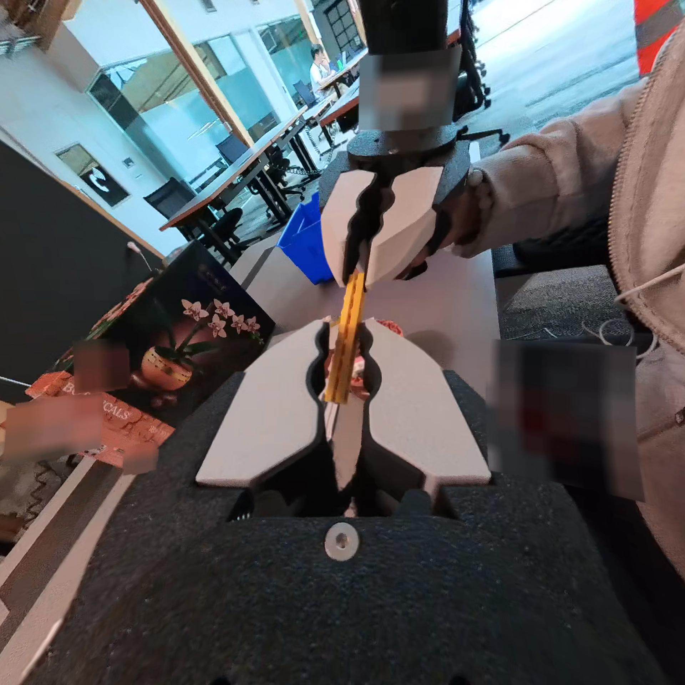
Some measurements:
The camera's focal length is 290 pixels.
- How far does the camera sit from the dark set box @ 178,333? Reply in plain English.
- 0.382 m, roughly.
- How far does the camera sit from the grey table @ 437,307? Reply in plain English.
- 0.358 m, roughly.
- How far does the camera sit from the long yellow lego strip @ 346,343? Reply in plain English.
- 0.131 m, roughly.
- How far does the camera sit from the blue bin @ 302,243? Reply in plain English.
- 0.477 m, roughly.
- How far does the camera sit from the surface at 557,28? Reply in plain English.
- 2.920 m, roughly.
